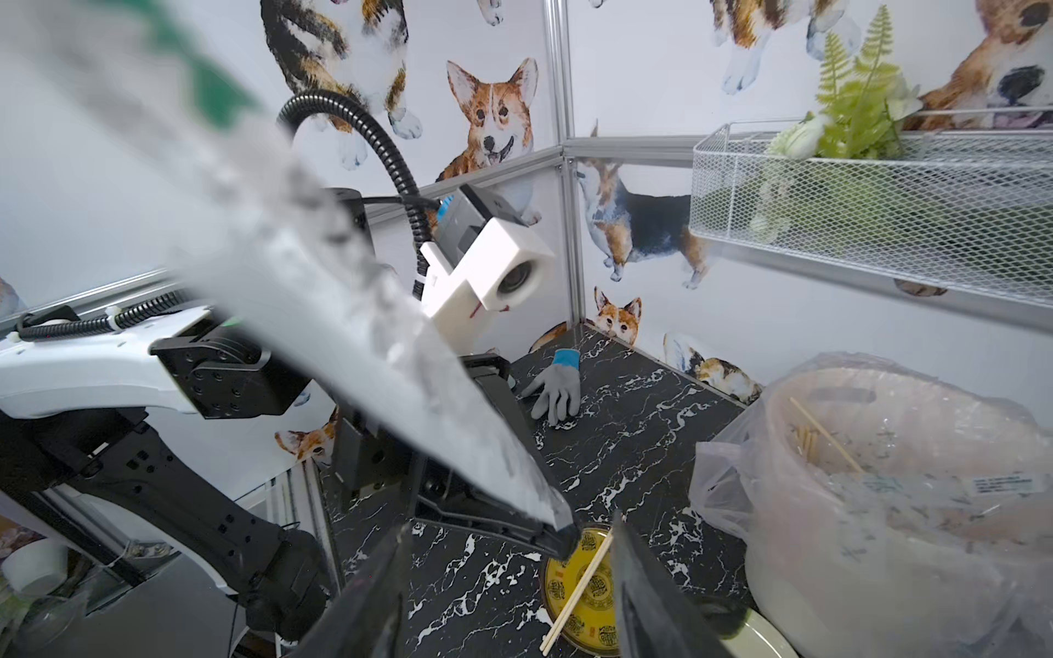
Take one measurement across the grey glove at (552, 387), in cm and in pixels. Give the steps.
True span ≈ 11.7 cm
Endpoints: (525, 388), (579, 387)
Span in the image = √((579 − 525)² + (388 − 387)²) = 54 px
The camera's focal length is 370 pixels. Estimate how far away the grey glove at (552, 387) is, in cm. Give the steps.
Distance from the camera = focal length × true span ÷ span in the image = 370 × 11.7 ÷ 54 = 80.2 cm
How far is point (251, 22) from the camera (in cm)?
49.8
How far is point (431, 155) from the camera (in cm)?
68.8
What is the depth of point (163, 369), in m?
0.22
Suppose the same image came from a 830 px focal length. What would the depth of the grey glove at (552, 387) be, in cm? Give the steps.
Distance from the camera = focal length × true span ÷ span in the image = 830 × 11.7 ÷ 54 = 179.8 cm
